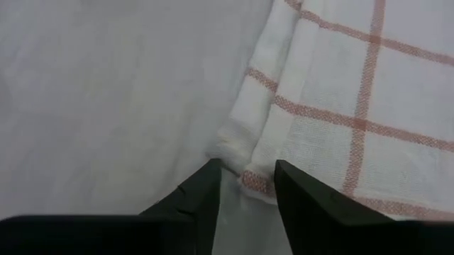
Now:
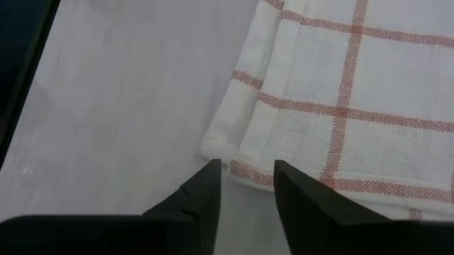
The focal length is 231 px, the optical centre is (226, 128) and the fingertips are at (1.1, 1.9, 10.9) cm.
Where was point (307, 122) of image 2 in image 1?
[324, 132]
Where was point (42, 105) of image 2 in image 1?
out of view
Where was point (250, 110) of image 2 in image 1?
[264, 114]
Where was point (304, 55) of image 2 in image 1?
[322, 60]
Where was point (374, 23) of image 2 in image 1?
[392, 35]
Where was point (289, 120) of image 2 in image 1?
[306, 128]
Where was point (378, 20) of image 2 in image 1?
[395, 32]
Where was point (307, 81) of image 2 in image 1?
[325, 88]
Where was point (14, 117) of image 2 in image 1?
out of view
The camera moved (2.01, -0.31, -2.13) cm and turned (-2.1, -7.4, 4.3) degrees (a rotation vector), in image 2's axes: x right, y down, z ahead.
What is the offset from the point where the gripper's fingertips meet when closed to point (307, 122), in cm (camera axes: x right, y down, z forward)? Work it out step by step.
Same point in image 1: (324, 132)
Lens distortion: small
With the camera's turn undone = (324, 132) rotated by (2.1, 7.4, -4.3) degrees = (361, 114)
Parallax in x = 361 - 307 = 54 px
Pixels from centre = 361 - 226 = 135 px
Depth = (focal length * move right - pixels from centre * move ahead) / parallax = (231 * 2.01 - 135 * (-2.13)) / 54 = (464.31 - (-287.55)) / 54 = 751.86 / 54 = 13.9 cm
Right of the camera = (x - centre x) * depth / focal length = (307 - 226) * 13.9 / 231 = 4.9 cm
Down from the camera = (y - centre y) * depth / focal length = (122 - 128) * 13.9 / 231 = -0.4 cm
From the fingertips = (right, down, depth) - fingertips = (4.9, -0.4, 13.9) - (1.1, 1.9, 10.9) = (3.8, -2.3, 3.0) cm
Is that point where the fingertips would close? no
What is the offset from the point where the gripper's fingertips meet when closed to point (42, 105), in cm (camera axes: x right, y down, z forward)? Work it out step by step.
Same point in image 1: out of view, so can't triangulate
Depth ≈ 14.8 cm
Right of the camera ≈ -12.0 cm
Down from the camera ≈ -1.5 cm
From the fingertips = (right, down, depth) - fingertips = (-12.0, -1.5, 14.8) - (1.1, 1.9, 10.9) = (-13.1, -3.4, 3.9) cm
Is that point where the fingertips would close? no
